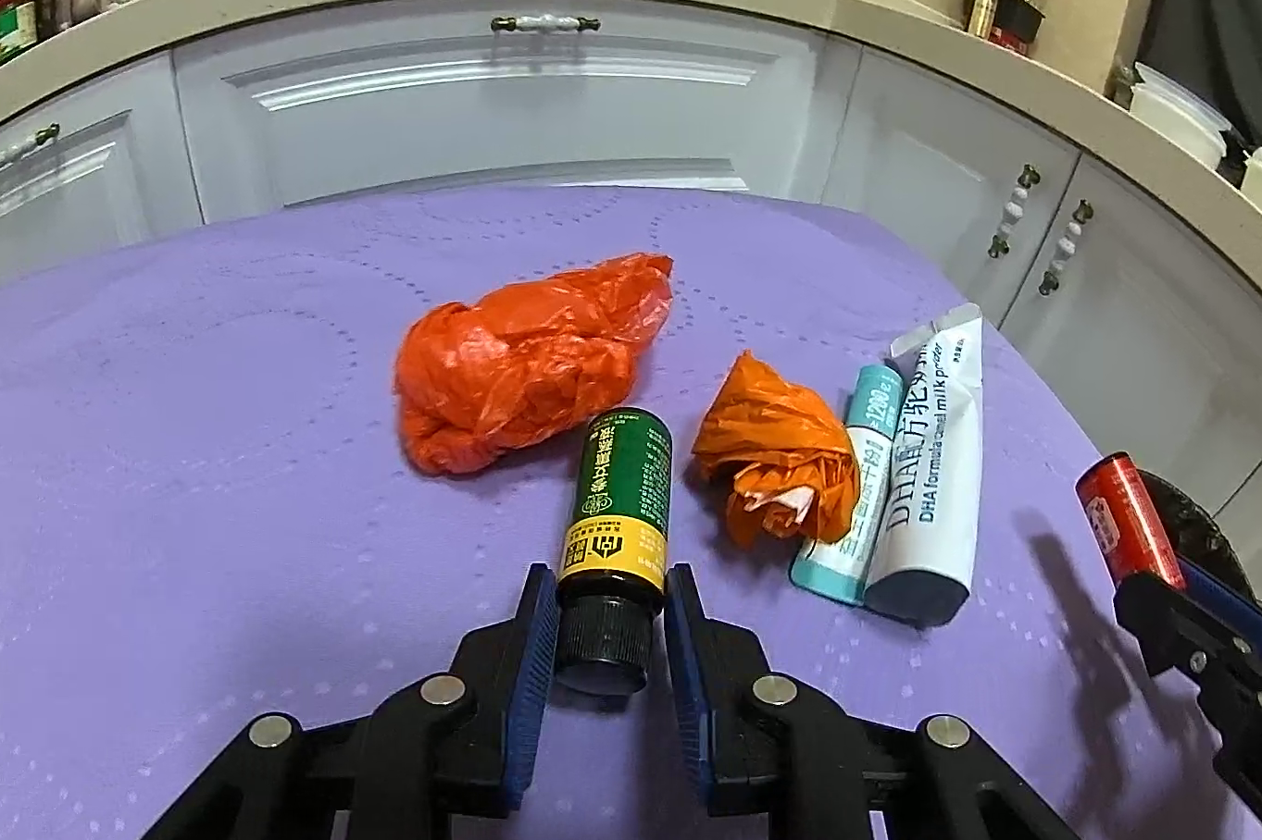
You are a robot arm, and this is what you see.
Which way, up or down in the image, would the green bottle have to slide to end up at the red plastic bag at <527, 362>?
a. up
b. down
a

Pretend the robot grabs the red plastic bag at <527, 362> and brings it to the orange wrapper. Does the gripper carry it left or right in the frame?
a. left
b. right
b

